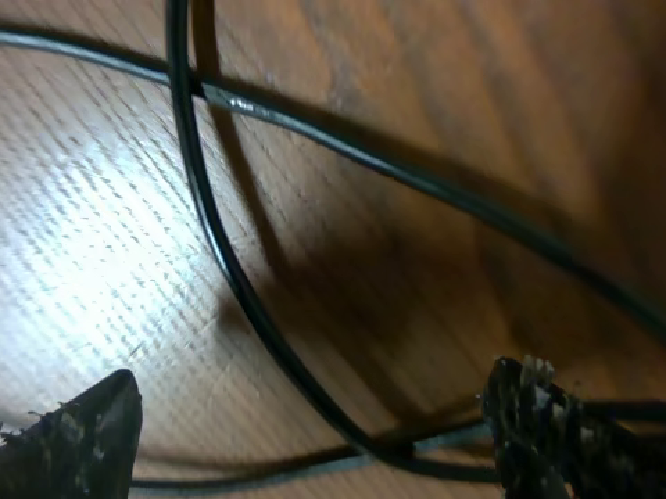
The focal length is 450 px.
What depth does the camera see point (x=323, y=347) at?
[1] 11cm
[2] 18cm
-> [1] 11cm
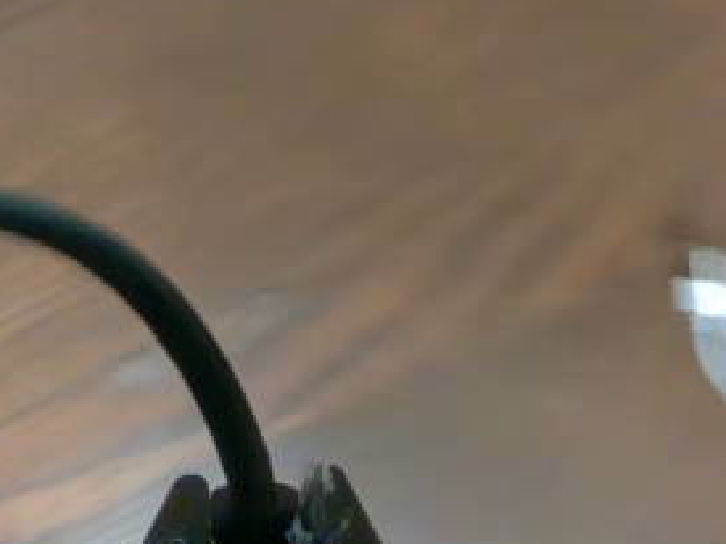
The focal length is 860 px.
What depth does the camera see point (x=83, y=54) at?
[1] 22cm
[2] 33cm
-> [2] 33cm
